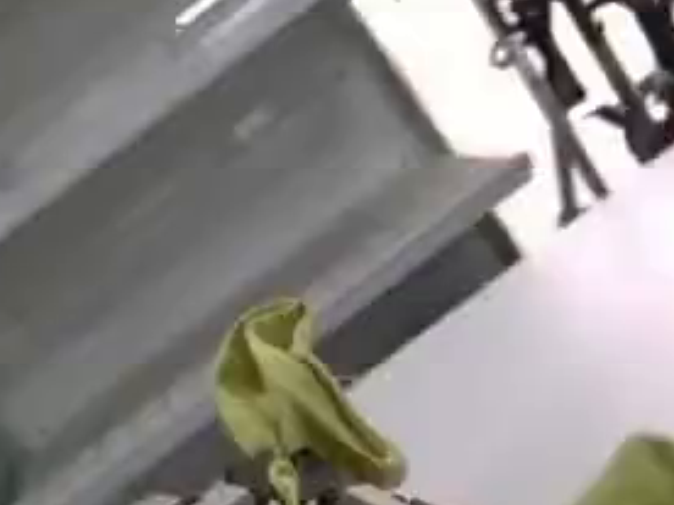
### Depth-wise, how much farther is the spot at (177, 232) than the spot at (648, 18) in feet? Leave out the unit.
0.7

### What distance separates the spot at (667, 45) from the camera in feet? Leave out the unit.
3.9

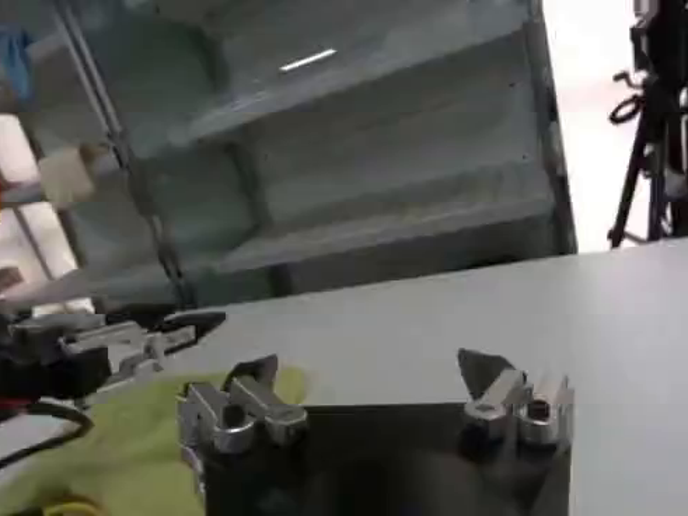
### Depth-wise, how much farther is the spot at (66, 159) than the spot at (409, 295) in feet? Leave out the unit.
2.7

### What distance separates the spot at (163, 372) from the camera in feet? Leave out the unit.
1.9

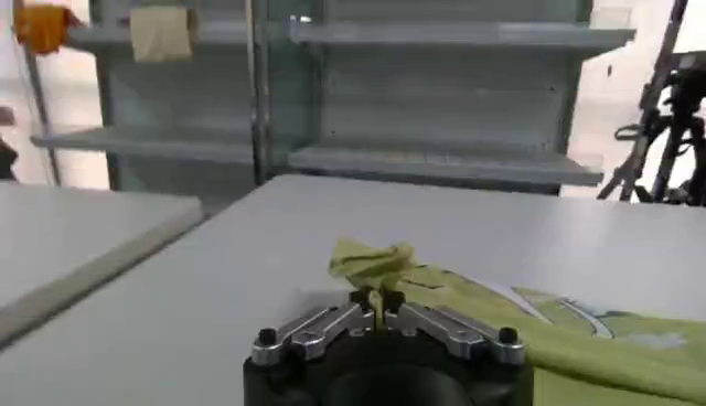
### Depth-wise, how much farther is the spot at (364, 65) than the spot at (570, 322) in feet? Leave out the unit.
3.6

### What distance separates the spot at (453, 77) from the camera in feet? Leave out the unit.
4.3

